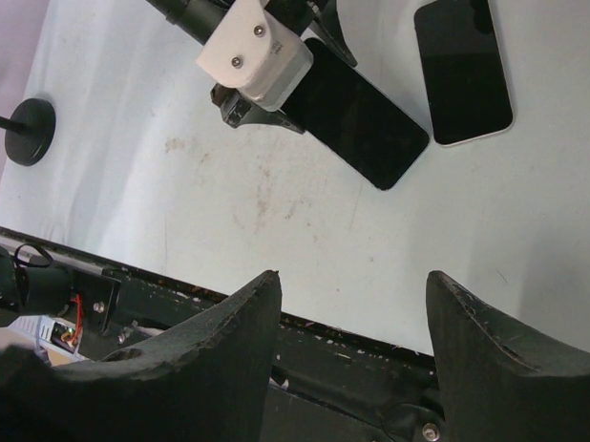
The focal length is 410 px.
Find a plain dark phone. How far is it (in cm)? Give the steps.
Location: (461, 62)
Edge pixels: (424, 75), (501, 62)
Span in pixels = √((501 − 424)² + (75 − 62)²) = 78 px
Real span ≈ 6.9 cm
Distance from the camera = focal length × real span ÷ span in pixels = 410 × 6.9 ÷ 78 = 36.3 cm
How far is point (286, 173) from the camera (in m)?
0.45
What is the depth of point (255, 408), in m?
0.11
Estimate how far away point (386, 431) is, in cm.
35.7
